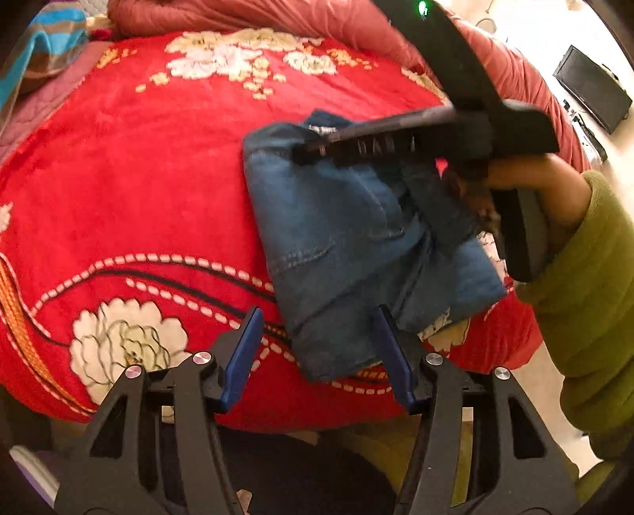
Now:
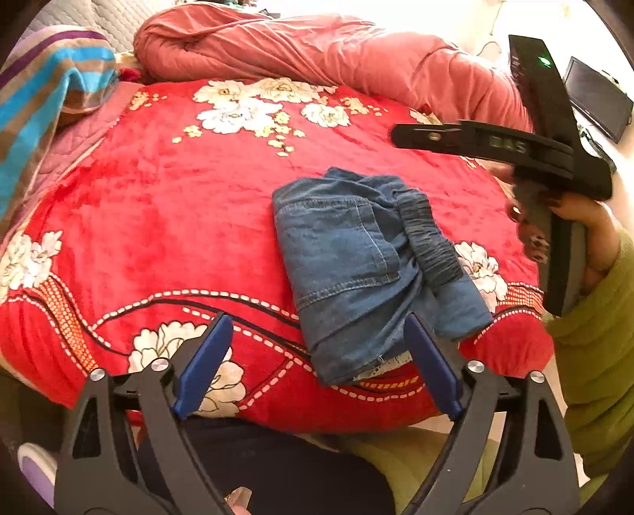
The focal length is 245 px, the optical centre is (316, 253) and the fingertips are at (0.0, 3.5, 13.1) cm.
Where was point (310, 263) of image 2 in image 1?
[288, 216]
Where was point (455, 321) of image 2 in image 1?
[467, 292]
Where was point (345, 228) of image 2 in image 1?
[332, 175]
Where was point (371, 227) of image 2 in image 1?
[364, 173]
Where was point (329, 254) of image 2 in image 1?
[312, 205]
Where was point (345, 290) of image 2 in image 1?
[334, 248]
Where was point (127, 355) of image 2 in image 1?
[68, 345]
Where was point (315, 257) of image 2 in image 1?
[295, 209]
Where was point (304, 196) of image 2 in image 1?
[281, 141]
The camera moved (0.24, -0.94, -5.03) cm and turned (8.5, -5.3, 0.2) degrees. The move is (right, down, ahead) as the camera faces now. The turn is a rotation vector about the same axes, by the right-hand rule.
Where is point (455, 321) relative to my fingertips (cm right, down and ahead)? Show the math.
Same point in image 1: (467, 292)
Lens distortion: significant, but it mostly cancels in the depth
With the camera's turn undone = (467, 292) rotated by (-8.5, 5.3, -0.2) degrees = (507, 334)
Parallax in x = 507 - 455 = 52 px
Pixels from centre = 507 - 316 = 191 px
Depth = (focal length * move right - pixels from centre * move ahead) / parallax = (245 * 0.24 - 191 * (-5.03)) / 52 = (58.8 - (-960.73)) / 52 = 1019.53 / 52 = 19.6 cm
Right of the camera: about 13.0 cm
Down from the camera: about 6.4 cm
Offset = (right, down, depth) - fingertips = (13.0, 6.4, 19.6) - (0.0, 3.5, 13.1) = (13.0, 2.9, 6.5) cm
Would the fingertips close on that exact spot? no
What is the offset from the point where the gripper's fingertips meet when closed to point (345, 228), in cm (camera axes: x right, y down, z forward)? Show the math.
Same point in image 1: (332, 175)
Lens distortion: too large to triangulate
Estimated depth: about 21.5 cm
Right of the camera = (x - centre x) * depth / focal length = (345 - 316) * 21.5 / 245 = 2.5 cm
Down from the camera = (y - centre y) * depth / focal length = (228 - 253) * 21.5 / 245 = -2.2 cm
Offset = (right, down, depth) - fingertips = (2.5, -2.2, 21.5) - (0.0, 3.5, 13.1) = (2.5, -5.7, 8.4) cm
Would the fingertips close on that exact spot? no
